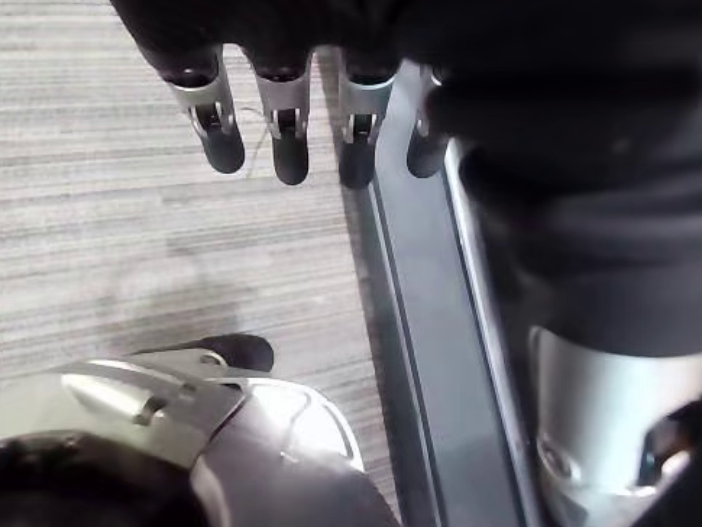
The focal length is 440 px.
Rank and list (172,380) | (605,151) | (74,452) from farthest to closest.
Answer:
(172,380)
(74,452)
(605,151)

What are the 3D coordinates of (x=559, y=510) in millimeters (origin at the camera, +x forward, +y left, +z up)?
(101, -48, -57)

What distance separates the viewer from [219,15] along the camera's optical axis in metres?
0.083

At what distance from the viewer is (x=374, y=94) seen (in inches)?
5.41

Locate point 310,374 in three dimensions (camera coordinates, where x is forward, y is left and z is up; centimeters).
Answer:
(57.3, 5.4, -14.6)

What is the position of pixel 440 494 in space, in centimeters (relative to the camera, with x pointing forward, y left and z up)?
(46.3, -9.6, -24.7)

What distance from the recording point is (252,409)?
0.171m

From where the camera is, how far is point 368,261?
0.607 meters

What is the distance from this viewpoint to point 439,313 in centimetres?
50.9

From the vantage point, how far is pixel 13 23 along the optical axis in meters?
0.543

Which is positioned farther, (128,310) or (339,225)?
(339,225)

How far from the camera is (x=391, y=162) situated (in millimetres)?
529

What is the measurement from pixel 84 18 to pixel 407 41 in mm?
675

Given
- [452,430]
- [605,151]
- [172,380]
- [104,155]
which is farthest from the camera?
[104,155]

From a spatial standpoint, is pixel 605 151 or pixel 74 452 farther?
pixel 74 452

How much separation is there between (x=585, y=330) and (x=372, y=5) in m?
0.060

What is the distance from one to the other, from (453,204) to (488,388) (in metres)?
0.221

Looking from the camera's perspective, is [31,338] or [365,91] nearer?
[365,91]

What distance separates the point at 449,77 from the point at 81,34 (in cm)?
66.8

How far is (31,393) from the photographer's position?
0.191m

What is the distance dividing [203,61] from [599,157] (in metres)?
0.093

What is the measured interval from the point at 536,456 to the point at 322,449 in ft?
1.452

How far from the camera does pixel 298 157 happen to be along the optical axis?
0.559 feet
